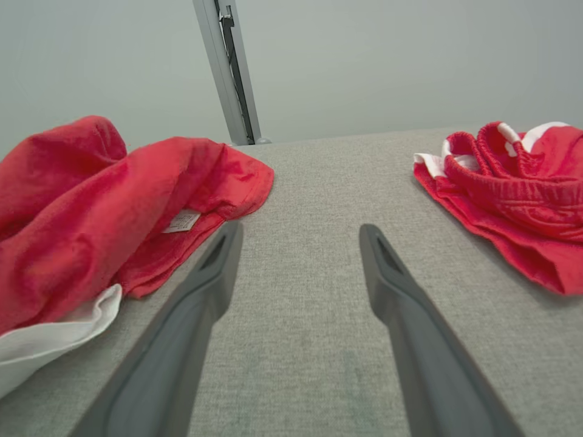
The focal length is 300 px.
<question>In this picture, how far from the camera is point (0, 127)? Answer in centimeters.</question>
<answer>67.4 centimeters</answer>
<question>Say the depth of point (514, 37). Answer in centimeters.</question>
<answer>51.2 centimeters</answer>
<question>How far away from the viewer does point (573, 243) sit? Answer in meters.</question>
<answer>0.159 meters</answer>
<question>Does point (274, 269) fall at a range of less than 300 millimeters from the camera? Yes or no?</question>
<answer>Yes</answer>
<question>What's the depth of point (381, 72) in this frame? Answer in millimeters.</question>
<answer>569 millimeters</answer>
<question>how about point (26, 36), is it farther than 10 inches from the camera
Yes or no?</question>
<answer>Yes</answer>
